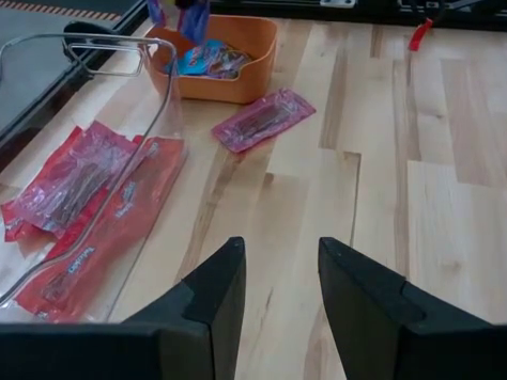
**Question:** In the camera view, is neither 'the gripper is left of the red wrapper @ 57,296' nor 'the red wrapper @ 57,296 is right of the gripper' false?
[A] no
[B] yes
**Answer:** [A] no

**Question:** After applying np.flipud to the image, which would appear lower, the red wrapper @ 57,296 or the pink wrapper @ 280,109?
[A] the red wrapper
[B] the pink wrapper
**Answer:** [B] the pink wrapper

**Question:** If the red wrapper @ 57,296 were moved to exactly where the pink wrapper @ 280,109 is, would it look bigger in the photo?
[A] yes
[B] no
**Answer:** [B] no

**Question:** If the robot exchanged the positions of the pink wrapper @ 280,109 and the red wrapper @ 57,296, would the red wrapper @ 57,296 appear on the left or right of the pink wrapper @ 280,109?
[A] right
[B] left
**Answer:** [A] right

**Question:** Suppose you tipped the photo onto its side so its top edge faced right. Which of the red wrapper @ 57,296 or the pink wrapper @ 280,109 would sit nearer the left edge?
[A] the red wrapper
[B] the pink wrapper
**Answer:** [A] the red wrapper

